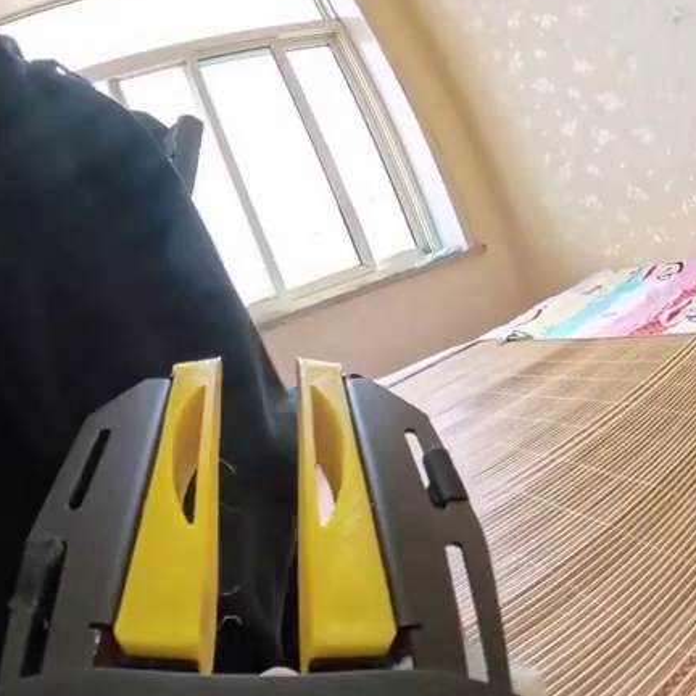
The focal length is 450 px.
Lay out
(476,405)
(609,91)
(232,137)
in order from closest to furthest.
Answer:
(476,405)
(609,91)
(232,137)

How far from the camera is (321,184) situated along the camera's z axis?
7.643 feet

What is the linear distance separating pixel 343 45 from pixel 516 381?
7.579 feet

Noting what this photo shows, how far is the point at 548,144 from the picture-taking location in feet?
6.649

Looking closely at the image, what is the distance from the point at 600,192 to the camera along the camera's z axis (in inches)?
74.50

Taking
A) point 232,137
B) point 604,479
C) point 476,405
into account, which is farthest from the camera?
point 232,137

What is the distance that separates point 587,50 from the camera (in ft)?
5.309

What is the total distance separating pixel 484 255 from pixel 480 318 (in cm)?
33.8

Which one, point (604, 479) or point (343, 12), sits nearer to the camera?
point (604, 479)

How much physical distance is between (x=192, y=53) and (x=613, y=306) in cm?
237.1

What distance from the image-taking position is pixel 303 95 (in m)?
2.339

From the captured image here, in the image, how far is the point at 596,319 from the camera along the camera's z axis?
136.0 cm

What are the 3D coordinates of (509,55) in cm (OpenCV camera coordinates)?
(86.4, -142.7, 196.8)

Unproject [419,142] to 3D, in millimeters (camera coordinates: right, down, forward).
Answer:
(419, -1097, 2341)

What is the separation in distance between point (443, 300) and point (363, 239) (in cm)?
52.3

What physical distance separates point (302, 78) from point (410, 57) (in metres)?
0.628

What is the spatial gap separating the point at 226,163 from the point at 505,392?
1776 millimetres

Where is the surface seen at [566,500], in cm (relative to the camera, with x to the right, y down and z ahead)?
(29.5, 19.2, 55.4)

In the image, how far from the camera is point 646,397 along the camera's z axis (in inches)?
29.36

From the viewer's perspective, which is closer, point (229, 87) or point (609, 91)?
point (609, 91)

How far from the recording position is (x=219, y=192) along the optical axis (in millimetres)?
2107

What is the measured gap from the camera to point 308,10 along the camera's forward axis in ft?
7.892
